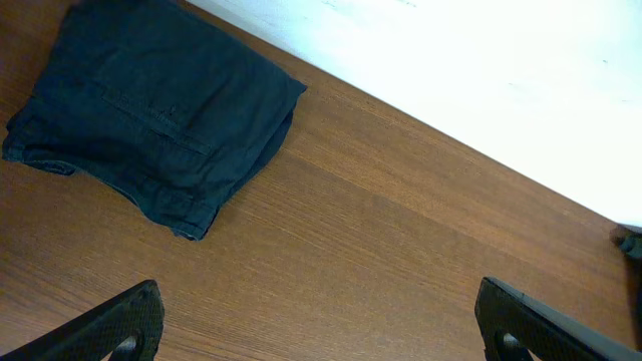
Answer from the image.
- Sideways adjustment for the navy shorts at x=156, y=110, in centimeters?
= 18.8 to the left
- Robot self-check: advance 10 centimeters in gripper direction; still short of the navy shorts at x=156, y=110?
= Yes
